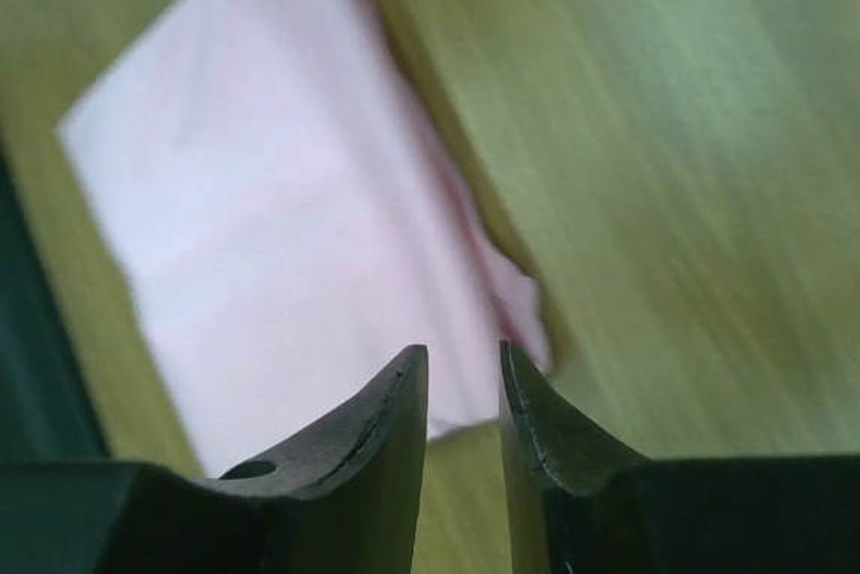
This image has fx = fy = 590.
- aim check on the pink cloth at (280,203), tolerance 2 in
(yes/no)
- no
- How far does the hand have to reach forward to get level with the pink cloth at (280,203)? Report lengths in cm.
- roughly 12.4 cm
